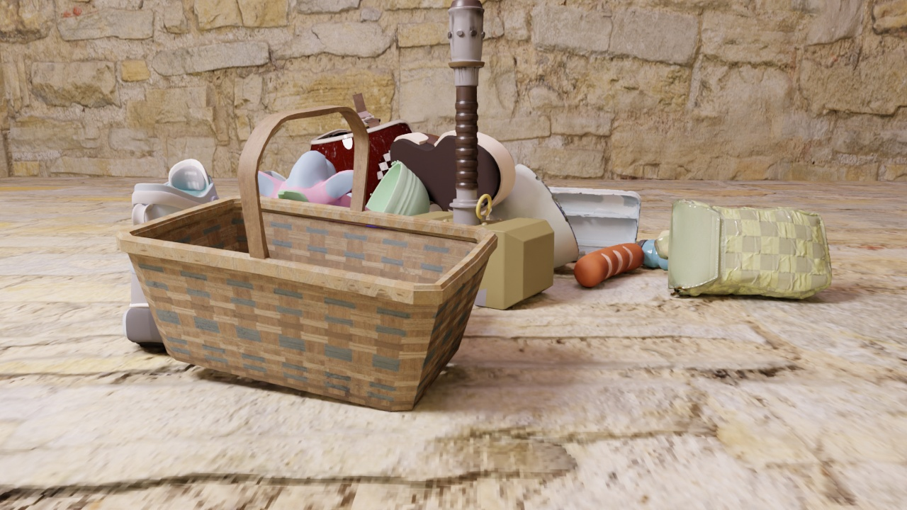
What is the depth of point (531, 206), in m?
0.855
